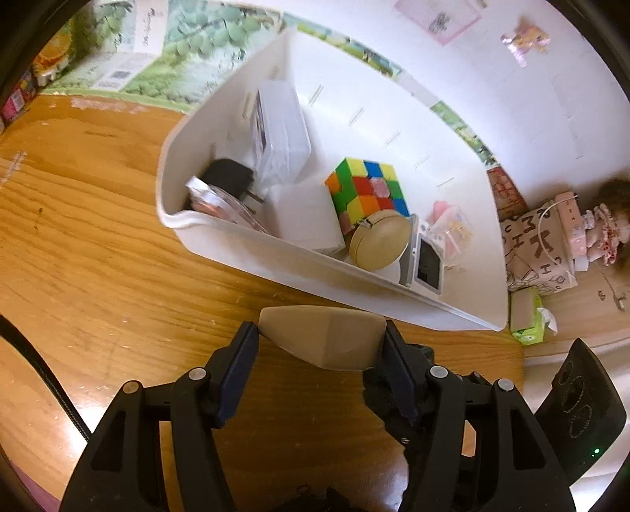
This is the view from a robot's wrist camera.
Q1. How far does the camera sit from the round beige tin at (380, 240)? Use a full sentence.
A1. Looking through the camera, the round beige tin at (380, 240) is about 6.8 inches away.

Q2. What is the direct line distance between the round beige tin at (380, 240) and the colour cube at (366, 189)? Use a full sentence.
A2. As the crow flies, the round beige tin at (380, 240) to the colour cube at (366, 189) is 1.7 inches.

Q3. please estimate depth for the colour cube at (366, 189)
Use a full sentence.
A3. The z-distance from the camera to the colour cube at (366, 189) is 7.2 inches.

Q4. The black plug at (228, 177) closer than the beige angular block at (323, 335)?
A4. No.

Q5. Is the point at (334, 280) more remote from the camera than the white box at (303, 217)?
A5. No.

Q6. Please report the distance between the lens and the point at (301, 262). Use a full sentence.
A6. Measured from the camera, the point at (301, 262) is 4.7 inches away.

